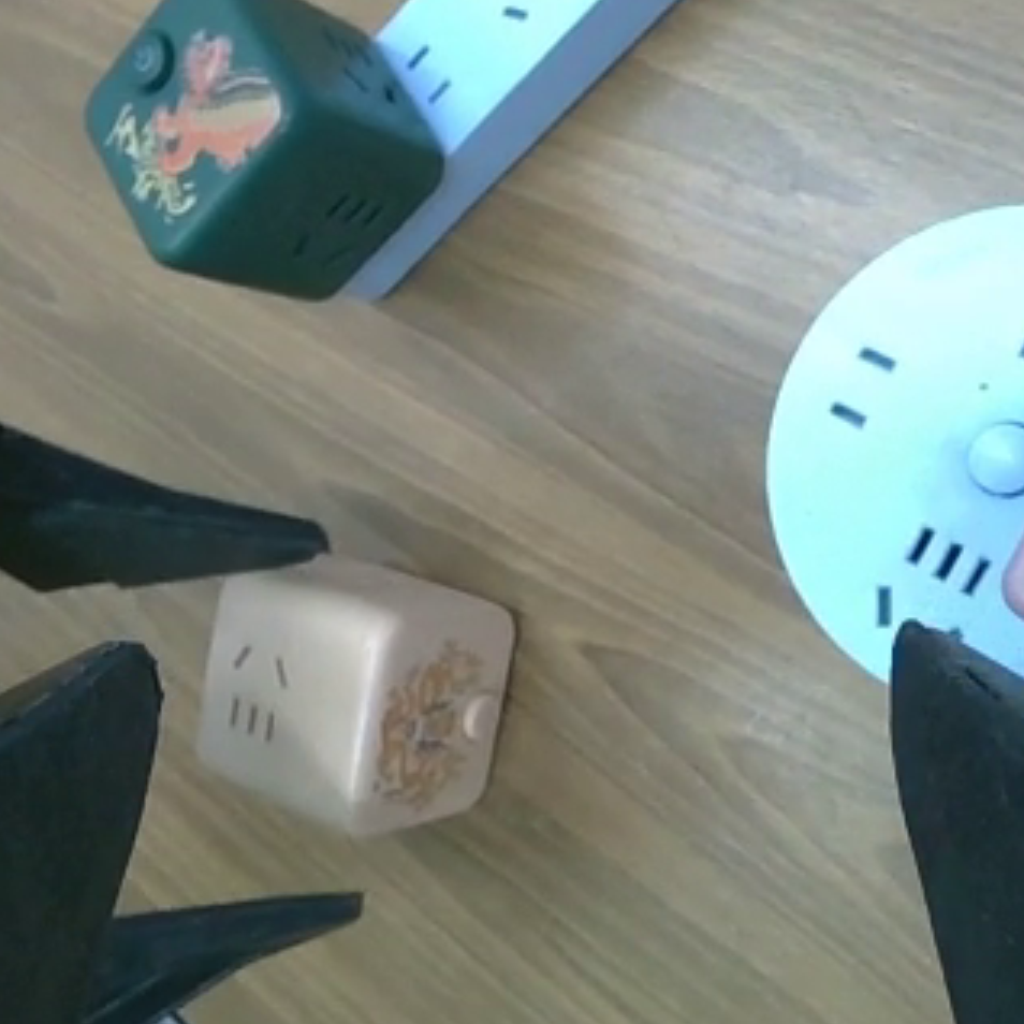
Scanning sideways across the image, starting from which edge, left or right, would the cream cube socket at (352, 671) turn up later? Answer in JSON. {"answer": "right"}
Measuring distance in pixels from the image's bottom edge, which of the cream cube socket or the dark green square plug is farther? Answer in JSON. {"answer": "the dark green square plug"}
